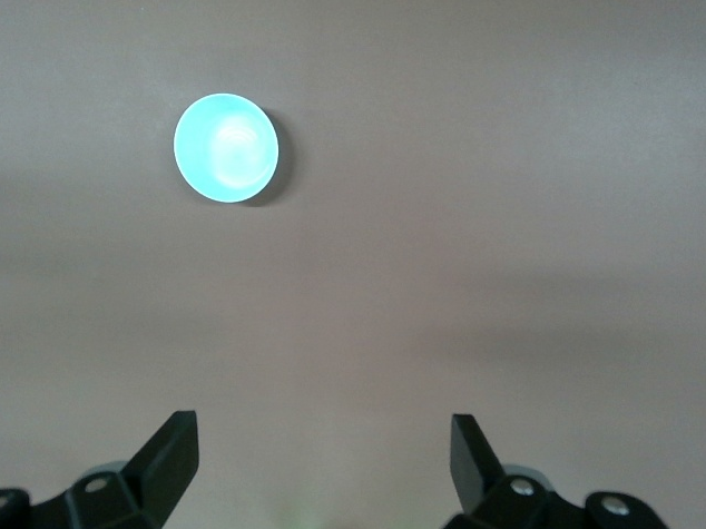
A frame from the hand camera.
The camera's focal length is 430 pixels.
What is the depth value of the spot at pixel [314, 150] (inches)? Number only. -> 20.6
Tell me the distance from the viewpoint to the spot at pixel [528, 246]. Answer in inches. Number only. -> 21.0
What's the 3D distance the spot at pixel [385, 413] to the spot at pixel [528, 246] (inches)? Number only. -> 11.5
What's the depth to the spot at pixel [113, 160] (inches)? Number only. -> 21.1
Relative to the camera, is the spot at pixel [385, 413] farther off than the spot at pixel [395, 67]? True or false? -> true
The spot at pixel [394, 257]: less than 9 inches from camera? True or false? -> false
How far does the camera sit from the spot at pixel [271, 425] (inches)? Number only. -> 23.8
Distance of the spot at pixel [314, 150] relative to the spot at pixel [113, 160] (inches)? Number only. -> 10.0
